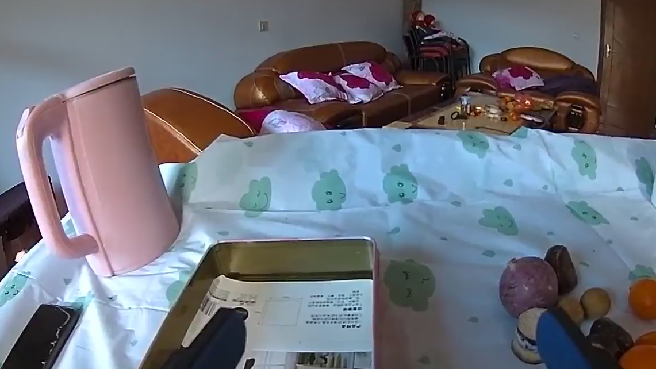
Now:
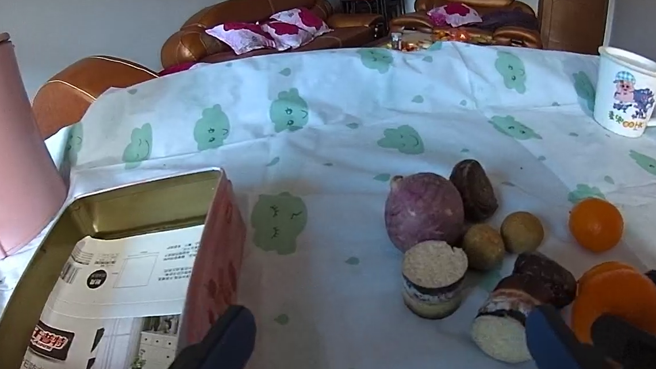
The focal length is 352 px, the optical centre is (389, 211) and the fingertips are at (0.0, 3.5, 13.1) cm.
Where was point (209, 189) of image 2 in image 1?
[354, 253]
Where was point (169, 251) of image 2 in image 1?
[313, 299]
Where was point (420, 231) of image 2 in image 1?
[530, 301]
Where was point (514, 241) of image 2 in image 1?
[590, 310]
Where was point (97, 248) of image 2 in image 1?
[233, 287]
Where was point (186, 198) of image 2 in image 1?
[328, 257]
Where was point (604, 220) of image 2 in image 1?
[654, 296]
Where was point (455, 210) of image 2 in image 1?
[554, 287]
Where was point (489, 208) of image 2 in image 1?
[571, 284]
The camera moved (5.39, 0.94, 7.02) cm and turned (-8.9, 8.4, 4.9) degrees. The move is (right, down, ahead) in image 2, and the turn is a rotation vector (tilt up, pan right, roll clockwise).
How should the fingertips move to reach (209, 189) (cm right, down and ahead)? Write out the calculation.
Same point in image 1: (354, 253)
Lens distortion: too large to triangulate
Estimated depth ≈ 22.0 cm
Right of the camera ≈ -12.4 cm
Down from the camera ≈ -1.5 cm
Offset = (right, down, depth) − fingertips = (-12.4, -1.5, 22.0) − (0.0, 3.5, 13.1) = (-12.4, -5.0, 8.9) cm
Between the fingers? no
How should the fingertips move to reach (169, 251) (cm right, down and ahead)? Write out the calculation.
Same point in image 1: (313, 299)
Lens distortion: too large to triangulate
Estimated depth ≈ 21.4 cm
Right of the camera ≈ -15.6 cm
Down from the camera ≈ 2.9 cm
Offset = (right, down, depth) − fingertips = (-15.6, 2.9, 21.4) − (0.0, 3.5, 13.1) = (-15.6, -0.6, 8.3) cm
Between the fingers? no
